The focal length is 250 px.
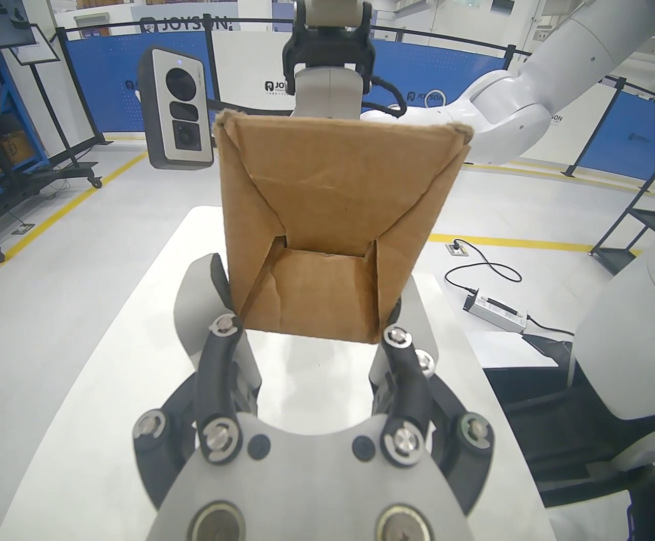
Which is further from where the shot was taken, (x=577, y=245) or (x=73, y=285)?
(x=577, y=245)

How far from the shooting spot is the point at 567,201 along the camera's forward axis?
2288 mm

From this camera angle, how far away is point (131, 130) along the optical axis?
8.906 feet

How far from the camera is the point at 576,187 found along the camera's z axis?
256.7cm

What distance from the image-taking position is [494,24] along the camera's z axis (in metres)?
2.683

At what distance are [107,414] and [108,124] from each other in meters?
3.711

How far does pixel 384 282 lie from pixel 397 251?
0.013 metres

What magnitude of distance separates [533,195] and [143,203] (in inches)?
140.10

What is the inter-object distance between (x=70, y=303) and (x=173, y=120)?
145.4 cm

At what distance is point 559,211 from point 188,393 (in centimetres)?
316.2

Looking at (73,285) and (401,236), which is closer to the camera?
(401,236)

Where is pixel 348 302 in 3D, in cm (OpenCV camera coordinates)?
(1.5, 1.2, 10.4)

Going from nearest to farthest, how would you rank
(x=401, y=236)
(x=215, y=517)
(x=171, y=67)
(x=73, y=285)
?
1. (x=215, y=517)
2. (x=401, y=236)
3. (x=171, y=67)
4. (x=73, y=285)

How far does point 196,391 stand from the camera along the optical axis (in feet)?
0.227

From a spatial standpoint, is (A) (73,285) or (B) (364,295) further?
(A) (73,285)

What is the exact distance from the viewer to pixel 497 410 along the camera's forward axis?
334mm

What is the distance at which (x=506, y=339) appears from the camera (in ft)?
2.376

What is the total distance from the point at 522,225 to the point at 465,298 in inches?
47.00

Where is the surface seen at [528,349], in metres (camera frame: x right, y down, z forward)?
(0.639, 0.220, 0.691)

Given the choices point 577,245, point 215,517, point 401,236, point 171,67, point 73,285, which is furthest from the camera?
point 577,245

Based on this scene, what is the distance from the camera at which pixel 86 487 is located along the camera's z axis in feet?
0.750

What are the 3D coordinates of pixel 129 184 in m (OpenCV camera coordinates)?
(-1.569, -0.775, 2.026)

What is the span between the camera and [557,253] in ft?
5.468
